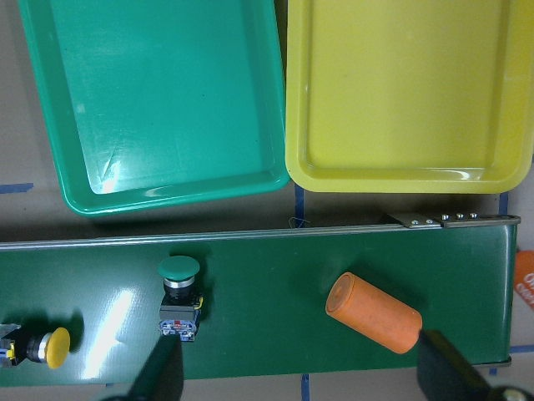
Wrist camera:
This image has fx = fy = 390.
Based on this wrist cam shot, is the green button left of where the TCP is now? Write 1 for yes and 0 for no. 1
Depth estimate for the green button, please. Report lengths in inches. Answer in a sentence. The estimated depth of the green button from the camera is 14.6 inches.
